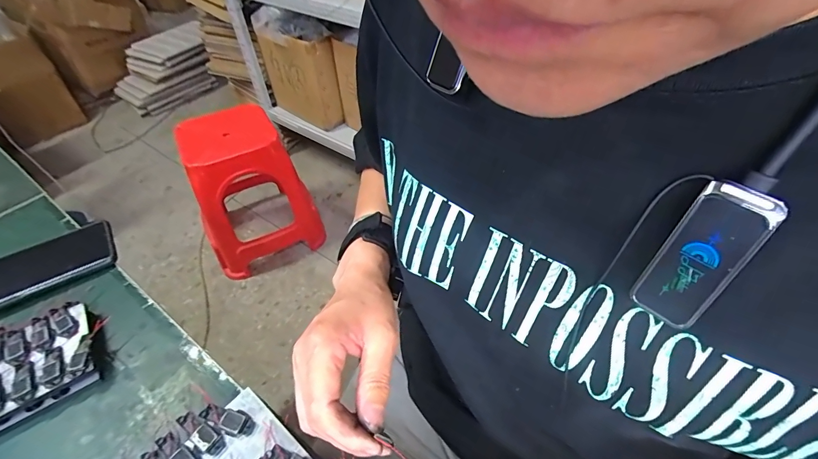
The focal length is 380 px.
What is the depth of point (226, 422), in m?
0.28
